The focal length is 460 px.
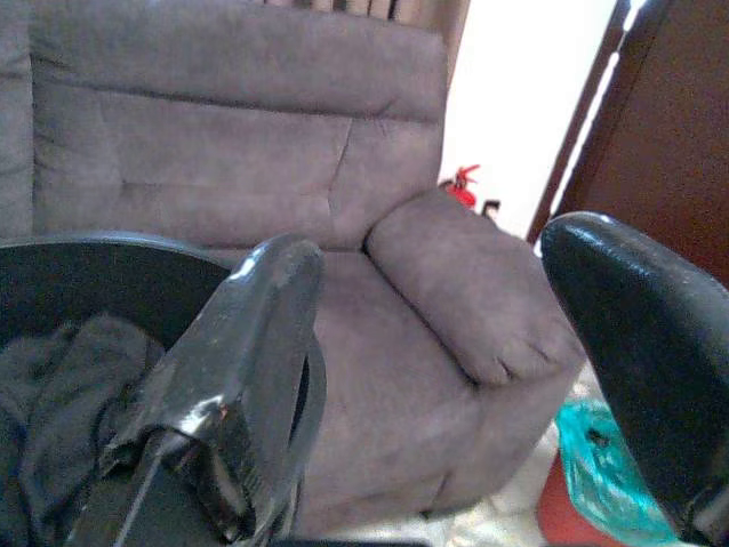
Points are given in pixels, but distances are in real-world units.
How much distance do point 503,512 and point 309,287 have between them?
3.803 ft

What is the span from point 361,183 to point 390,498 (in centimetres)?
66.8

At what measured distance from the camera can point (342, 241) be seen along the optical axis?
1100 millimetres

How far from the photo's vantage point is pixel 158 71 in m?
0.917

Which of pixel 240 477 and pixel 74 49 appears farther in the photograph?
pixel 74 49

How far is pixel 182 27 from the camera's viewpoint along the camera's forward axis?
3.000ft

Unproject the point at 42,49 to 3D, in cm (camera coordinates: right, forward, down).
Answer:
(-60.7, 87.0, -42.3)

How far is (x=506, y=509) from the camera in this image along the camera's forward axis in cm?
106.6

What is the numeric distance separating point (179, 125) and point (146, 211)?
0.621 ft

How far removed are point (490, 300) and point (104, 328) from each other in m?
0.643

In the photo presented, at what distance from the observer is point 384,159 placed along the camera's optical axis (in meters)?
1.105

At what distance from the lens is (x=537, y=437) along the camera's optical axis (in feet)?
3.151

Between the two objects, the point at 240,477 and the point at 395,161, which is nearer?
the point at 240,477

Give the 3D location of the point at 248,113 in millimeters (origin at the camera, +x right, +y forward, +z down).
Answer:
(-249, 991, -343)

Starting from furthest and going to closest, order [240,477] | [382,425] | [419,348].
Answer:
[419,348], [382,425], [240,477]

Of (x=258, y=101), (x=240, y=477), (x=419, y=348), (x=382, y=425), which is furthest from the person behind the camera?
(x=258, y=101)

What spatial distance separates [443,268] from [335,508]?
1.568 ft

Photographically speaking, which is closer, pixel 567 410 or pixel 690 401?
pixel 690 401

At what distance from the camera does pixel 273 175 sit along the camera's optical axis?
3.297ft

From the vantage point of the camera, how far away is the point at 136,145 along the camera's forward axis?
91.3 centimetres

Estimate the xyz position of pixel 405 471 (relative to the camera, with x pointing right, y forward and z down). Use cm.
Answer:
(6.8, 78.4, 33.4)

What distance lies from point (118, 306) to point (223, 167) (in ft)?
2.067

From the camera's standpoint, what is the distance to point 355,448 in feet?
2.323
